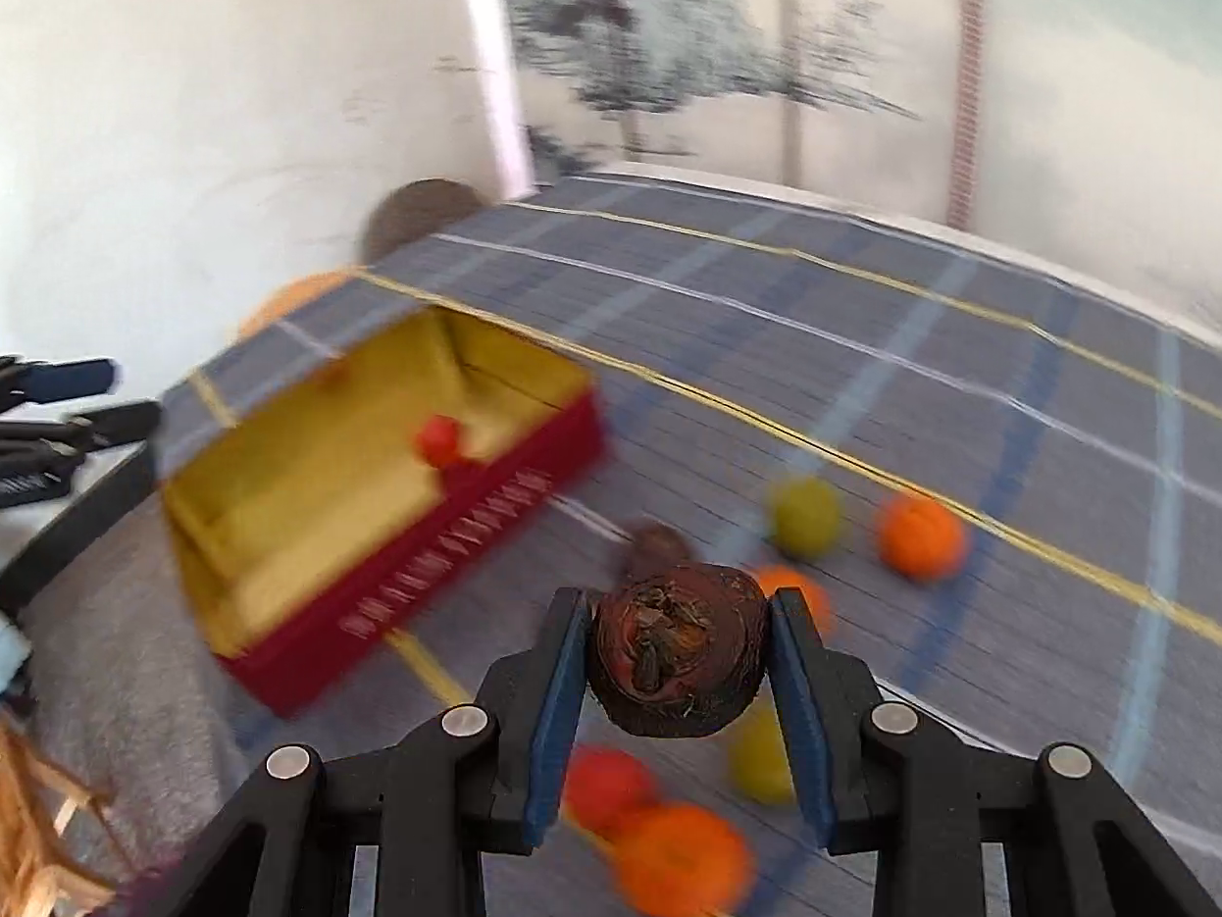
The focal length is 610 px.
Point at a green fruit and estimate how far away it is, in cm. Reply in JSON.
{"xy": [803, 508], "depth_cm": 25.6}
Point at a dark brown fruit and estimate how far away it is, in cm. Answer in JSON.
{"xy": [678, 649], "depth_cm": 10.3}
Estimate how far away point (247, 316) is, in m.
1.410
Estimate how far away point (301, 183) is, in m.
1.362
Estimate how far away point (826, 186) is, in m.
1.121
